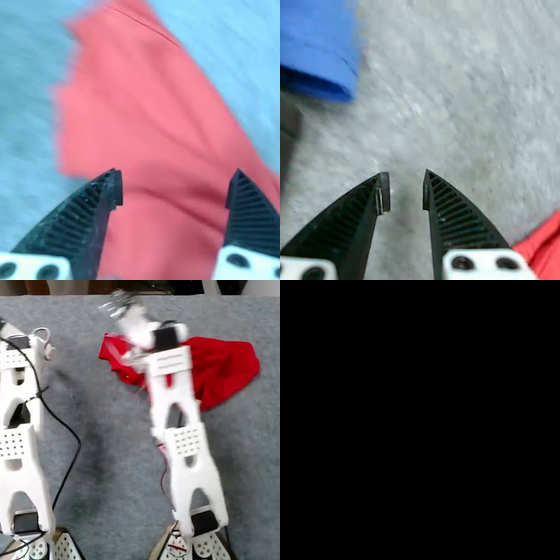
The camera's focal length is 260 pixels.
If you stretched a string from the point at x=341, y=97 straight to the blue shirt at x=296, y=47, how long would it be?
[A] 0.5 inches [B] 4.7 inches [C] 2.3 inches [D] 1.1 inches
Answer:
D
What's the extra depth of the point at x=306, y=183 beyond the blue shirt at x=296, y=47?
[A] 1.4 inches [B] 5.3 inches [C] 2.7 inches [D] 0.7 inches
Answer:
A
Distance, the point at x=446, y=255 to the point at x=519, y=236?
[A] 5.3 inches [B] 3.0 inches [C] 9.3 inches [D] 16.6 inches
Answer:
A
